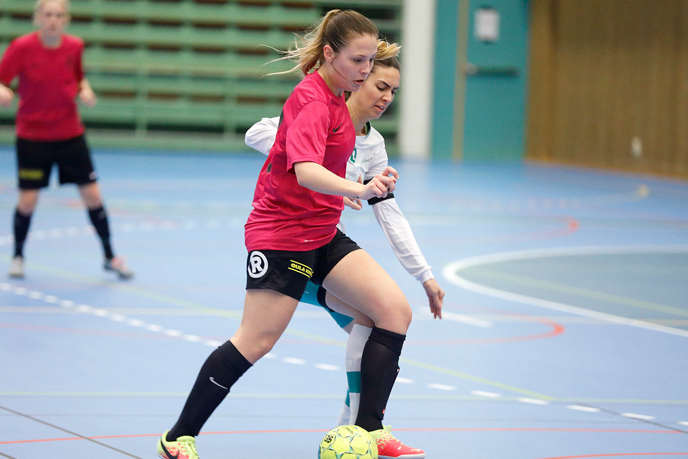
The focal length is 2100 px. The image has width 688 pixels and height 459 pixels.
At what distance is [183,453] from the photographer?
6.21m

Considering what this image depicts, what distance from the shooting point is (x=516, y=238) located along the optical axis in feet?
58.9

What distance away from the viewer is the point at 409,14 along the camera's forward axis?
115 feet

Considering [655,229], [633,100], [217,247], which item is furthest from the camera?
[633,100]

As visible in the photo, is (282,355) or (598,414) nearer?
(598,414)

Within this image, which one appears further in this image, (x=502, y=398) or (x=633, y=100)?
(x=633, y=100)

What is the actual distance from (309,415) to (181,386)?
84cm

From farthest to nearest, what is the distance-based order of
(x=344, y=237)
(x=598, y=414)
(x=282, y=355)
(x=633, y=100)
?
1. (x=633, y=100)
2. (x=282, y=355)
3. (x=598, y=414)
4. (x=344, y=237)

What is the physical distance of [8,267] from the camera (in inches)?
539

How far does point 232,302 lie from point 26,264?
2.39 meters

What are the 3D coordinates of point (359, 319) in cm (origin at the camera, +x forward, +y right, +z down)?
(681, 5, 29)

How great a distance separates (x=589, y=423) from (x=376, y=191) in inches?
93.3

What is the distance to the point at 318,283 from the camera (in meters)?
6.52

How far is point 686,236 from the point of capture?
18883mm

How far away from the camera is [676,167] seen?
3001 cm

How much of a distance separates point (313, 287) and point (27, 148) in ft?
22.0

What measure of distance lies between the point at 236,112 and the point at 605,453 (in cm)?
2738

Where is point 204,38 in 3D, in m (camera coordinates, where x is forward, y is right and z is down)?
(33.98, -2.25, -3.09)

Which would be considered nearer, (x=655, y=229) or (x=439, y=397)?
(x=439, y=397)

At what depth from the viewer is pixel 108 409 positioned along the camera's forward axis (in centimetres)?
762

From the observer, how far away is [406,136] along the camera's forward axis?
35.6 meters

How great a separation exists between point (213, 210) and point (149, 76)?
13596mm

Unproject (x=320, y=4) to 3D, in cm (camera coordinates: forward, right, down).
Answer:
(3481, -39, -373)
